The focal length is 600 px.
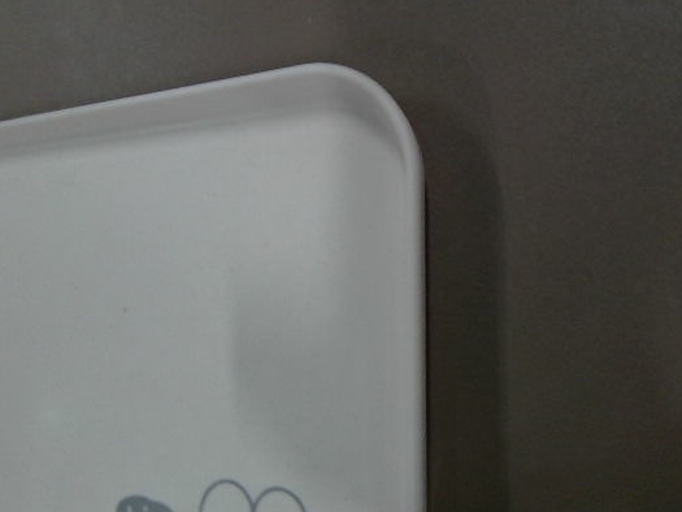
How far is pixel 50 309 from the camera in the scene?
23.9 centimetres

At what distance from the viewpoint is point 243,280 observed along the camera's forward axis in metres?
0.198

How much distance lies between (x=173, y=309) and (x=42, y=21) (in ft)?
0.476

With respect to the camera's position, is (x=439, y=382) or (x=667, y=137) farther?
(x=439, y=382)

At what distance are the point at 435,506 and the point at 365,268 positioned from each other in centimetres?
6.9

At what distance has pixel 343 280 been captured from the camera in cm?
18.0

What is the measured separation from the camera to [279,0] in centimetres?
19.8

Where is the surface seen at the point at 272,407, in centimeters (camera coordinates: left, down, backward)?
(2.1, 4.7, -18.8)

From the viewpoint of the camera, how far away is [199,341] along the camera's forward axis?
204 millimetres

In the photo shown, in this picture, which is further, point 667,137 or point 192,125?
point 192,125

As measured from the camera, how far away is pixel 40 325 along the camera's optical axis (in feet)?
0.789

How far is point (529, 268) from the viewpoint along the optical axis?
154 millimetres

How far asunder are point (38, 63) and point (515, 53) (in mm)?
204

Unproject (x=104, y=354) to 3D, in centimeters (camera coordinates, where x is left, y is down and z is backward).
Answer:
(8.6, 3.6, -22.3)

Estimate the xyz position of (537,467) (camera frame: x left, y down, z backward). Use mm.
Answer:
(-50, 54, -152)

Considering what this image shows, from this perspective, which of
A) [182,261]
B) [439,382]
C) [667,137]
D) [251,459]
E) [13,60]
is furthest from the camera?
[13,60]

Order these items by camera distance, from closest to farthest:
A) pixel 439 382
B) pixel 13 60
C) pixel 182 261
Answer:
pixel 439 382
pixel 182 261
pixel 13 60

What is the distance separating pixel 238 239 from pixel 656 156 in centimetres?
12.6

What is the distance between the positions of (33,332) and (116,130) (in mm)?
87

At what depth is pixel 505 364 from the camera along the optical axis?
15.7 centimetres

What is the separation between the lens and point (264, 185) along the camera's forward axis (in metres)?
0.197

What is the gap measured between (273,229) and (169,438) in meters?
0.080

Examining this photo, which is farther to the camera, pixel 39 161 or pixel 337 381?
pixel 39 161
